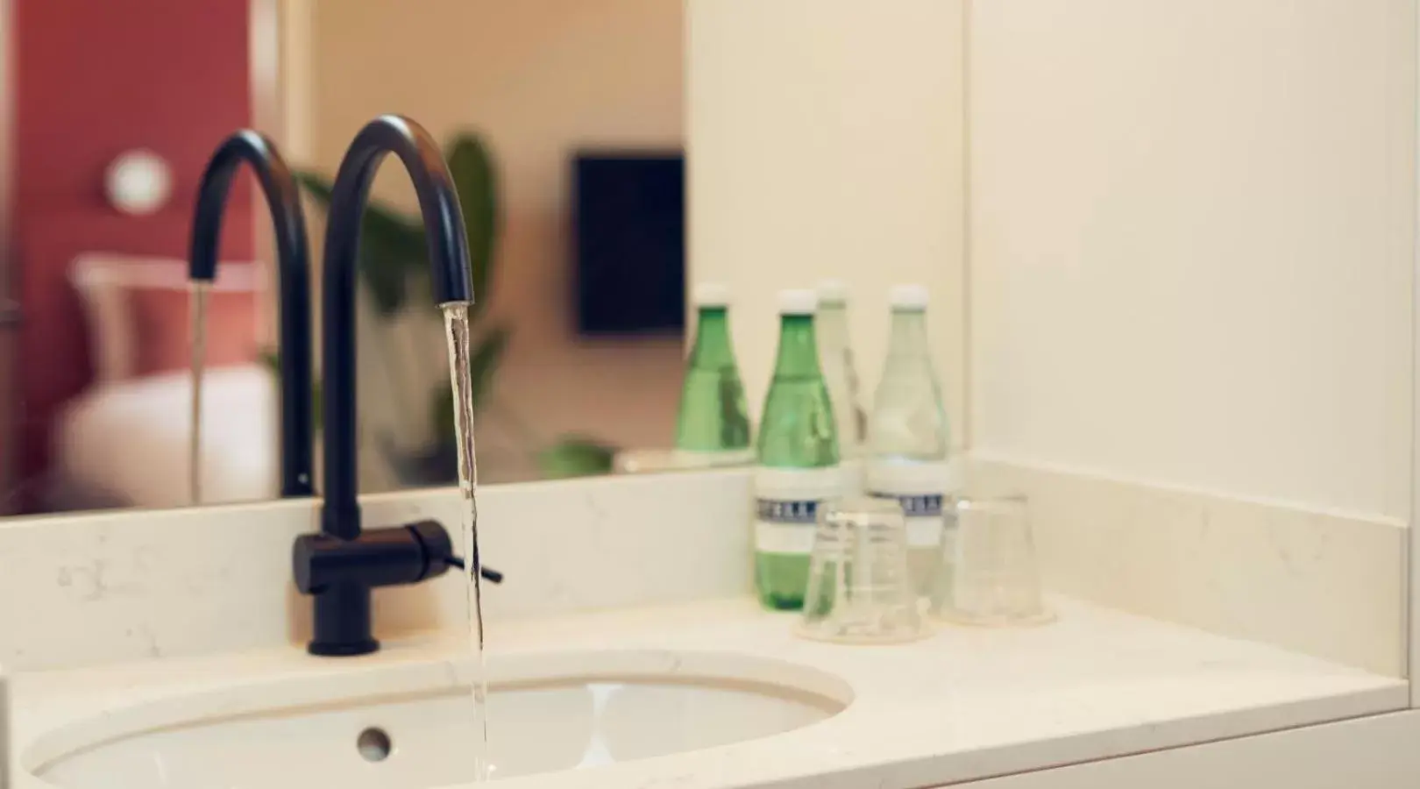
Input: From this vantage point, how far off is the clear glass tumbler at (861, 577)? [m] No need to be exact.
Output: 1.6 m
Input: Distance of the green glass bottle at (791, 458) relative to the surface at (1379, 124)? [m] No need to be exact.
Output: 0.5 m
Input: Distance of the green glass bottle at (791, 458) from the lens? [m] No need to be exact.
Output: 1.7 m
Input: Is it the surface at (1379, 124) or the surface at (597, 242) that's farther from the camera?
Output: The surface at (597, 242)
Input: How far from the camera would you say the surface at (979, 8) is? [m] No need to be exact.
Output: 1.9 m
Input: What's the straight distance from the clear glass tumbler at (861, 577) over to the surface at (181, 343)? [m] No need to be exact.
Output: 0.5 m
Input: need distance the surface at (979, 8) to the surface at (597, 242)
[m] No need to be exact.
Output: 0.4 m
